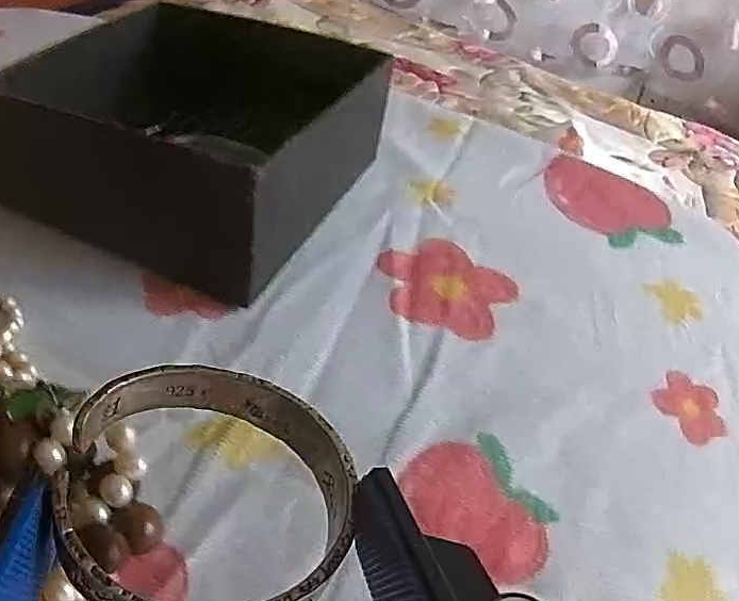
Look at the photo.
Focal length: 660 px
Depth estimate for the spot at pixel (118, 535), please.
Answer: 13.2 cm
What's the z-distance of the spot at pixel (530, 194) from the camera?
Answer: 32.2 cm
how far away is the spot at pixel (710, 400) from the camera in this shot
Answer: 23.6 cm
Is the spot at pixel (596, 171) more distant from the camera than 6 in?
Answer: yep
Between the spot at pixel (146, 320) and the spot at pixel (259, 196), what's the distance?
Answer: 5.9 cm
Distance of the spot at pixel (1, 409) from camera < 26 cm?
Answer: yep
